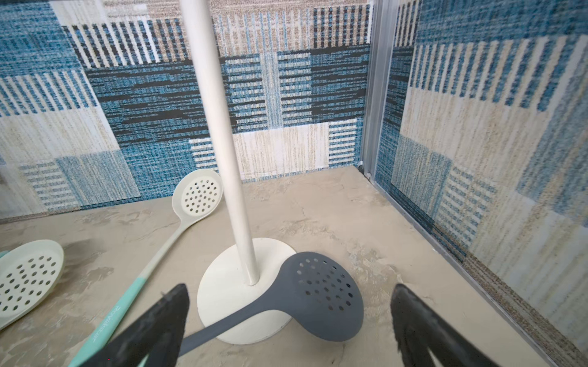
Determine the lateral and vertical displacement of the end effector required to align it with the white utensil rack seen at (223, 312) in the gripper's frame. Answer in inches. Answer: left 3.2 inches, then down 6.0 inches
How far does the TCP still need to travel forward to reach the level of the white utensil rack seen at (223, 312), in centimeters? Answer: about 9.3 centimeters
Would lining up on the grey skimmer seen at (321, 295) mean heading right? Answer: yes
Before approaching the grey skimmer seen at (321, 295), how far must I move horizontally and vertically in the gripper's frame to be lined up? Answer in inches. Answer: right 1.2 inches, then down 4.2 inches
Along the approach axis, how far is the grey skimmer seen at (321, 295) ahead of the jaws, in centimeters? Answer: about 8.1 centimeters
